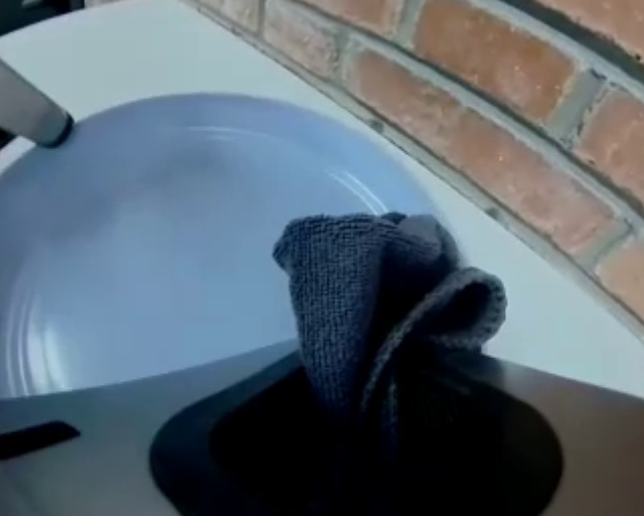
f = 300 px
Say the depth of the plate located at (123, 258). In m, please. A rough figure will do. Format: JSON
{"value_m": 0.15}
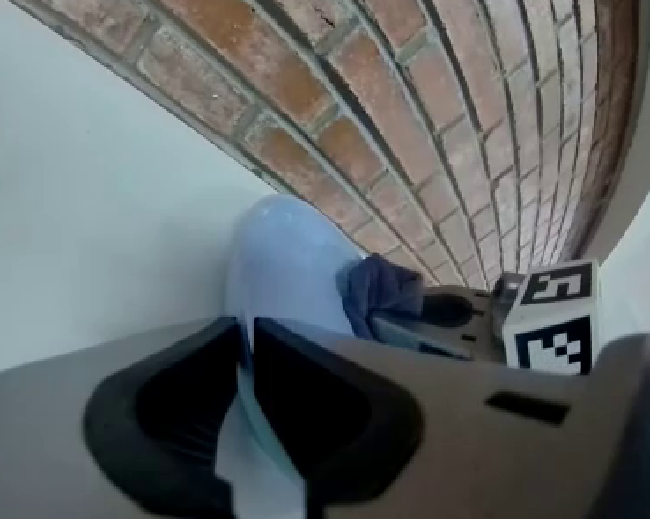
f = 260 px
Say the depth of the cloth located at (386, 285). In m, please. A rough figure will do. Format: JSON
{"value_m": 0.27}
